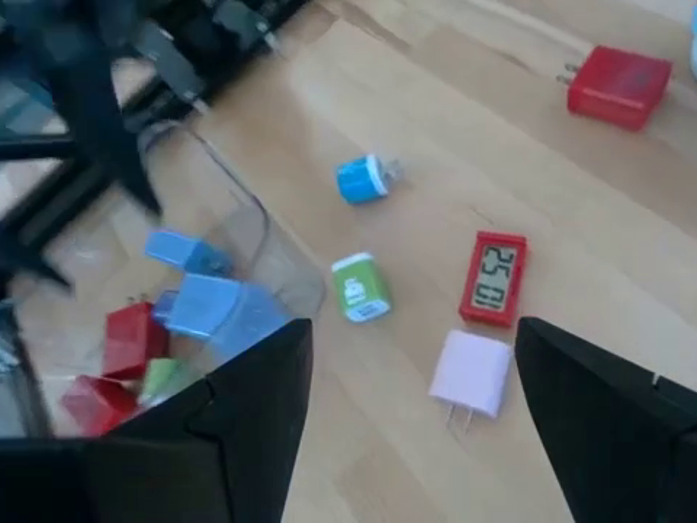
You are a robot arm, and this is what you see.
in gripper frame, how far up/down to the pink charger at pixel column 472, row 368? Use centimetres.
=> Down 11.0 cm
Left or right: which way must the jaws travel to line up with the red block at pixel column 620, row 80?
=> Right
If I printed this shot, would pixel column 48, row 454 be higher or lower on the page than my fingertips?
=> Lower
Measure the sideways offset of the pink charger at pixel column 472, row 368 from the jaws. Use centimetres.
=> Right 4.9 cm
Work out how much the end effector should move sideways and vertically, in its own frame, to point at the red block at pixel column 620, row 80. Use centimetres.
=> Right 16.2 cm and up 5.8 cm
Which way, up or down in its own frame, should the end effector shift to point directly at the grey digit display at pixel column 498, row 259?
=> Down
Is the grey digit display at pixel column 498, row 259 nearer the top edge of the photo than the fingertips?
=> Yes
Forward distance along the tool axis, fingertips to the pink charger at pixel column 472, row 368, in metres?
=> 0.153 m
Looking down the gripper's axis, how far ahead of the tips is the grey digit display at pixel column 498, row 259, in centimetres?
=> 21.0 cm
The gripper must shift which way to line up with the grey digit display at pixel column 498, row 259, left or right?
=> Right
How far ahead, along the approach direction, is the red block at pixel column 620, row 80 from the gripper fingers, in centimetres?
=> 25.8 cm
